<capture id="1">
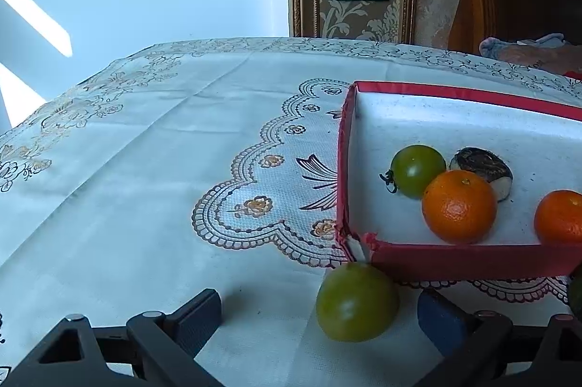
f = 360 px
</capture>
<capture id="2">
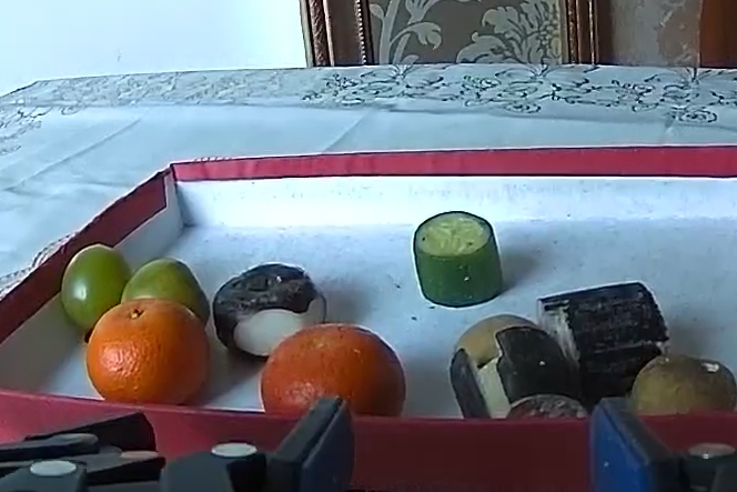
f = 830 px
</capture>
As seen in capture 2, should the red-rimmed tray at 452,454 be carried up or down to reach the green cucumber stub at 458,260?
up

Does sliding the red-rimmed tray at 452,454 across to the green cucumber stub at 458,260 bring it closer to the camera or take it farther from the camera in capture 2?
farther

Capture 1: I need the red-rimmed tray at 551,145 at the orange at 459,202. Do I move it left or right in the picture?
left

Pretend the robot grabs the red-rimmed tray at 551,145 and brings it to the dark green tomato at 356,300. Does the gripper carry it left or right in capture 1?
left

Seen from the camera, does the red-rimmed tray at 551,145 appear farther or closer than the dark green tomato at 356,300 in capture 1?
farther

